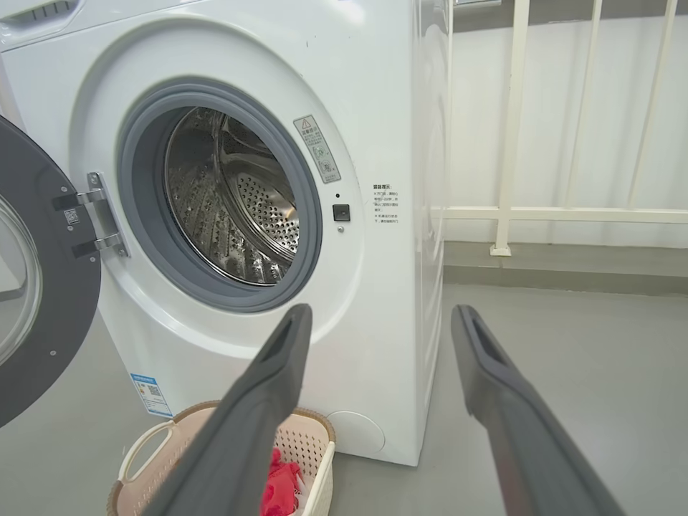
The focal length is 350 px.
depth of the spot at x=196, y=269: 65.2 centimeters
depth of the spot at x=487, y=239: 139.5 centimeters
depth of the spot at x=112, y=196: 59.3 centimeters
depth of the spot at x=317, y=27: 38.5 centimeters
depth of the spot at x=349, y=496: 57.1 centimeters
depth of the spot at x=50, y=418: 84.7 centimeters
